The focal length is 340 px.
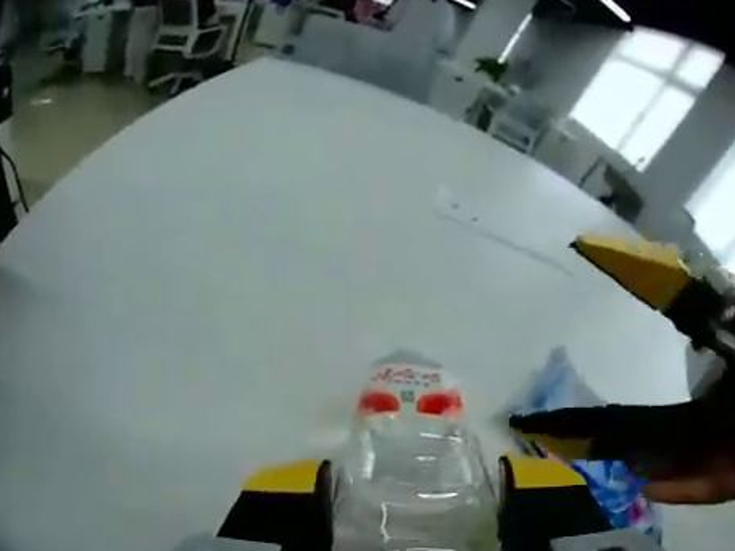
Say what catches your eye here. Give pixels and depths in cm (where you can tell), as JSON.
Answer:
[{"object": "clear plastic bottle", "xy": [408, 498]}, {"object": "long flat strip", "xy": [497, 224], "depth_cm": 47.7}, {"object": "white table", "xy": [207, 273], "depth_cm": 24.5}]

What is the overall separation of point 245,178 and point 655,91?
13.080 feet

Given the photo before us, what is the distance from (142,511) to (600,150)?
4042mm

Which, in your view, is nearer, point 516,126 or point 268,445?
point 268,445

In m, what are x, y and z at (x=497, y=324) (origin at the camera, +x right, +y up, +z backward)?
(0.127, -0.047, -0.317)

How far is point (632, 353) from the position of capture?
1.281 feet

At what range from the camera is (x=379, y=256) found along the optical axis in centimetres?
32.6

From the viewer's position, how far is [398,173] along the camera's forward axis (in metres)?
0.47

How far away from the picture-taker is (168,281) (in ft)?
0.74

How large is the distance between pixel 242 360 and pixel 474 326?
206 mm

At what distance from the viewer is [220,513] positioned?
5.37 inches

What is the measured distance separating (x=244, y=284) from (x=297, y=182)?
0.16 metres

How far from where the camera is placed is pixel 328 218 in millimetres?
342

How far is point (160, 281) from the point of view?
0.22 meters

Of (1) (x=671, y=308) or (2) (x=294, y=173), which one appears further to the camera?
(2) (x=294, y=173)

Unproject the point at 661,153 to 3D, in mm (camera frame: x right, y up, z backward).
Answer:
(2618, 1238, -2124)

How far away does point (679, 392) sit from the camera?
1.246ft

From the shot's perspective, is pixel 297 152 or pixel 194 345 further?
pixel 297 152
